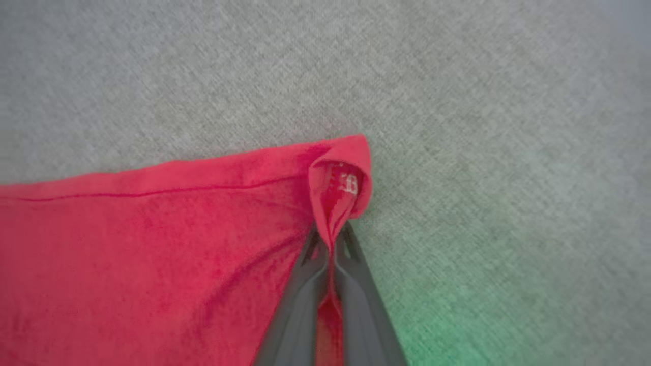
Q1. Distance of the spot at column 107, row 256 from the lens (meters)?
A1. roughly 0.097 m

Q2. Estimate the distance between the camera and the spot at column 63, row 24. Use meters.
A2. roughly 0.103 m

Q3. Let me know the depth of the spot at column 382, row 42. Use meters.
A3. roughly 0.108 m

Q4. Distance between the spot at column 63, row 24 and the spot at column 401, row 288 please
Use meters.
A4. roughly 0.181 m

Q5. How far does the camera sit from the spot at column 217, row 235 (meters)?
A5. roughly 0.098 m

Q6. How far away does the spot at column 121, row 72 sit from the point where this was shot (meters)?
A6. roughly 0.101 m

